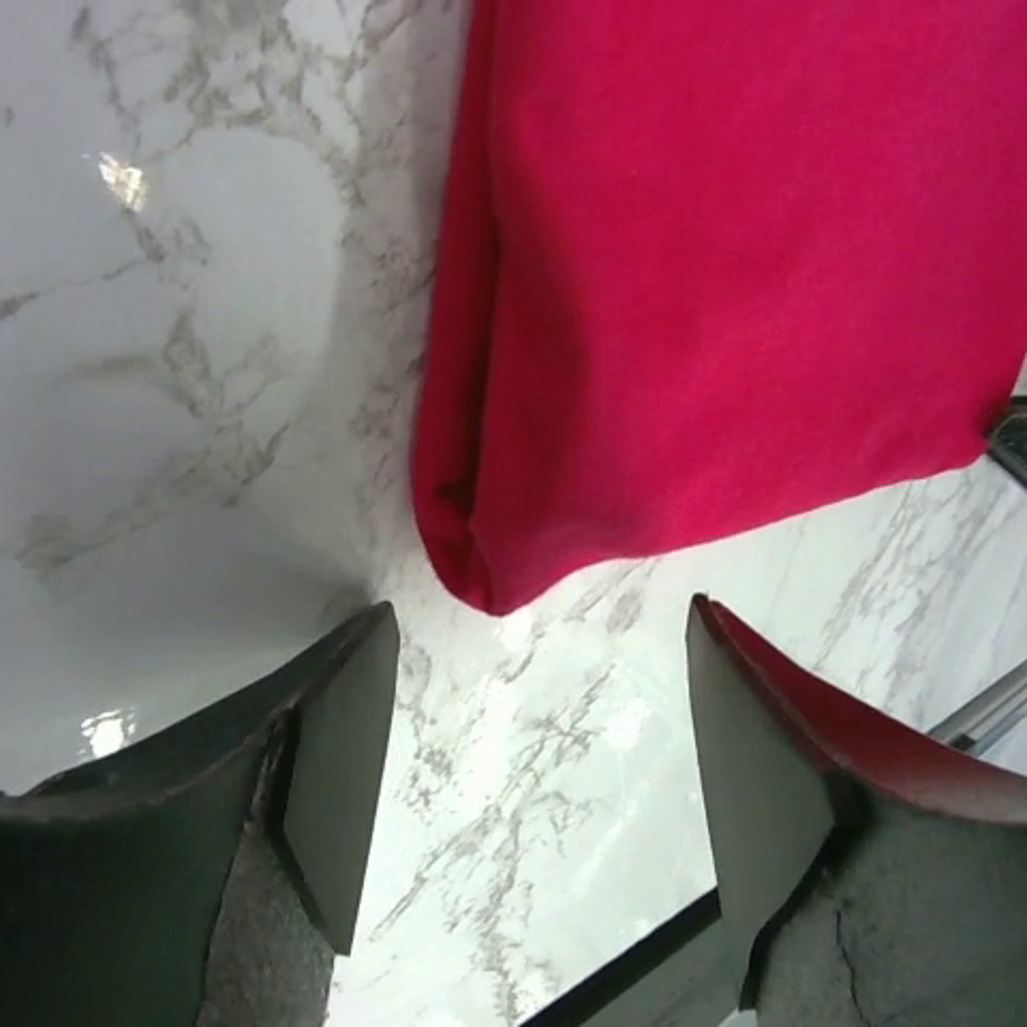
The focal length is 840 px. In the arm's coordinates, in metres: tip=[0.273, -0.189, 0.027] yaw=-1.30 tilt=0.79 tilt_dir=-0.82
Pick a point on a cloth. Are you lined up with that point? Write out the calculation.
Cloth: at (756, 240)
Spot straight below the gripper: (517, 607)
Gap right in the picture ≈ 0.057 m
Gap up in the picture ≈ 0.057 m
Picture right, in the arm's axes = (cos(yaw), sin(yaw)) = (cos(-1.30), sin(-1.30)) = (0.267, -0.964)
Picture up, in the arm's axes = (-sin(yaw), cos(yaw)) = (0.964, 0.267)
Move = gap right × picture right + gap up × picture up = 0.057 × (0.267, -0.964) + 0.057 × (0.964, 0.267) = (0.070, -0.040) m
New position = tip + move = (0.273, -0.189) + (0.070, -0.040) = (0.343, -0.229) m
Length of the move = √(0.070² + (-0.040)²) = 0.081 m
Lined up (within 0.02 m)? 0.081 ≥ 0.02, so no
